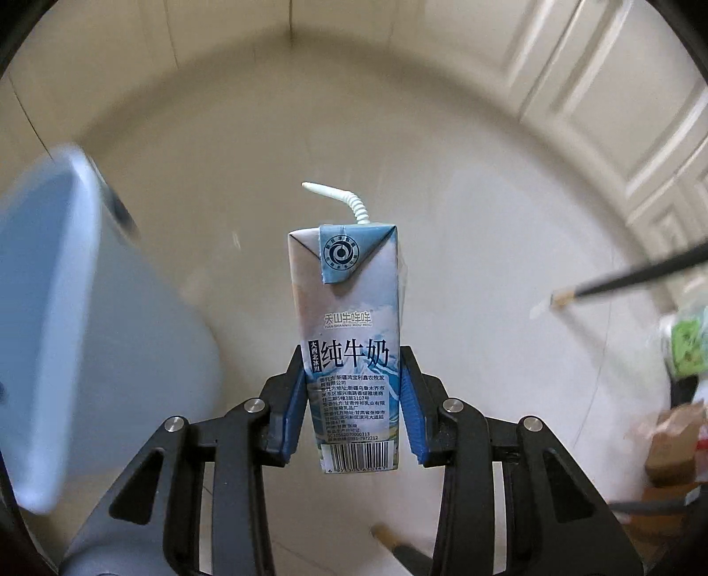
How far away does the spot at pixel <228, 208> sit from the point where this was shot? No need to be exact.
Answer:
0.31 metres.
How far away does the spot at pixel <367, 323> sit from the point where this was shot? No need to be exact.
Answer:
0.10 metres.
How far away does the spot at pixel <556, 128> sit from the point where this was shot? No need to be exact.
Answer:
0.43 metres.
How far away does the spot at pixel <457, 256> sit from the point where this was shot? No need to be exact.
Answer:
0.32 metres.
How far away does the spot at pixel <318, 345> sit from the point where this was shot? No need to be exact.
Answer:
0.10 metres.
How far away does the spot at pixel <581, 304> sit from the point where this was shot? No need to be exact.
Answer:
0.33 metres.
